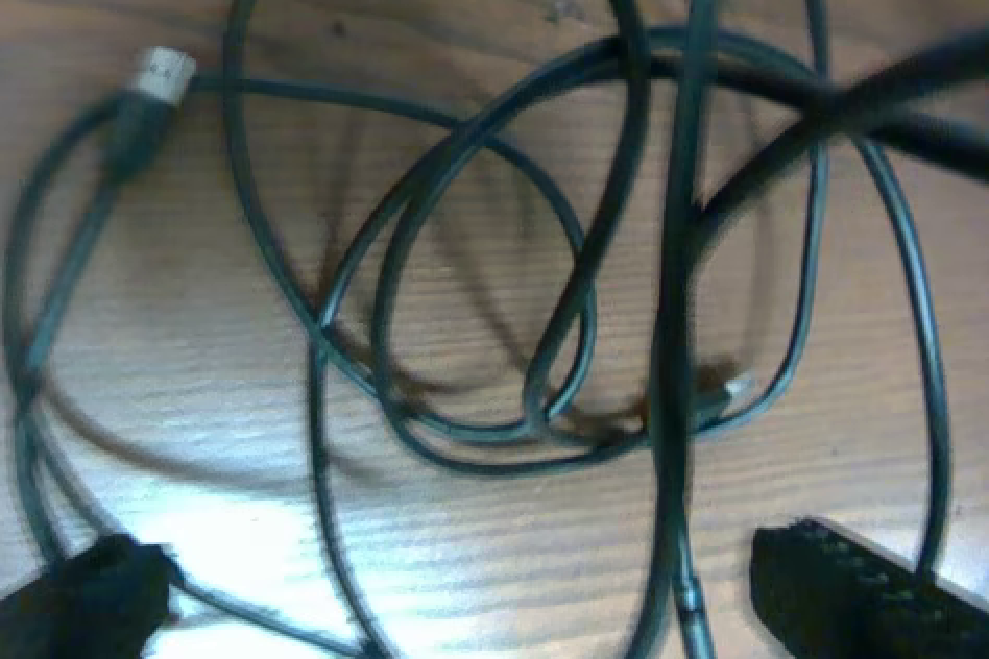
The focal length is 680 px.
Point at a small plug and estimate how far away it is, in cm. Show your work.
Location: (161, 82)
Edges: (114, 182), (174, 51)
Apparent size = √((174 − 114)² + (182 − 51)²) = 144 px
Physical size ≈ 3.7 cm
Distance = focal length × physical size ÷ apparent size = 680 × 3.7 ÷ 144 = 17.5 cm
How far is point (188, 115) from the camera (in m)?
0.177
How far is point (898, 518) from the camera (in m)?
0.268
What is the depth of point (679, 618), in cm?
23.7
